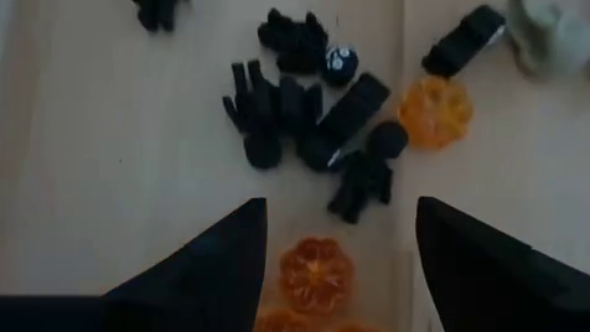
**Question:** How far away does the spot at 304,148 sit from the point where this was shot?
**Answer:** 127 mm

**Question:** Is the spot at 374,185 further away from the camera than the spot at 526,266?
**Answer:** yes

**Question:** what is distance of the spot at 320,281 to the camera
**Answer:** 125 mm

**Question:** Find the depth of the spot at 72,217.
**Answer:** 129 mm

**Question:** Estimate how far from the lens the spot at 257,131 is.
**Answer:** 126 mm

**Question:** Find the real distance, not the image one, between the spot at 374,185 and the spot at 304,148.
**Answer:** 25 mm

